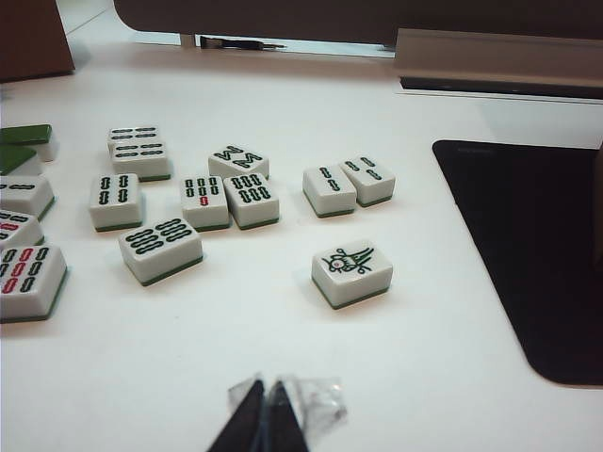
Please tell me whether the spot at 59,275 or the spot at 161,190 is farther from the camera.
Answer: The spot at 161,190
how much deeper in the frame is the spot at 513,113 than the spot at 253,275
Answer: 24.8 cm
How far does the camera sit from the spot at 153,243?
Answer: 27.5 cm
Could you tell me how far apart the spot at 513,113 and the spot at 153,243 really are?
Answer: 46.7 cm
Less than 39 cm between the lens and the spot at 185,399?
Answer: Yep
